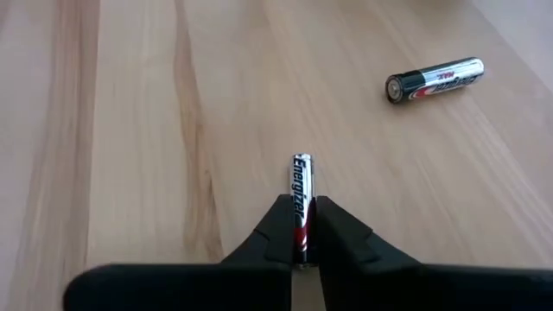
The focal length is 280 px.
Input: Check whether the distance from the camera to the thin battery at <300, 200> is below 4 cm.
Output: no
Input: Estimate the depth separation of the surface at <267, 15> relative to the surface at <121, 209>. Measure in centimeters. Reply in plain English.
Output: About 4.6 cm further away.
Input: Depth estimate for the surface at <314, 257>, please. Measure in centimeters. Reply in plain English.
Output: Looks like 8.9 cm.
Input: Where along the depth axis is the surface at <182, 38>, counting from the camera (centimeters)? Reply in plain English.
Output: Close to 12.9 cm.
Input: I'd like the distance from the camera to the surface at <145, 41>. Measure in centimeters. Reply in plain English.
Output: Roughly 12.6 cm from the viewpoint.
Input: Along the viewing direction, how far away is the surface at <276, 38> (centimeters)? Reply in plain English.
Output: It's about 13.5 cm away.
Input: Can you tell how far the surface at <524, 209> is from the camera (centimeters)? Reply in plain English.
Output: 10.9 cm or so.
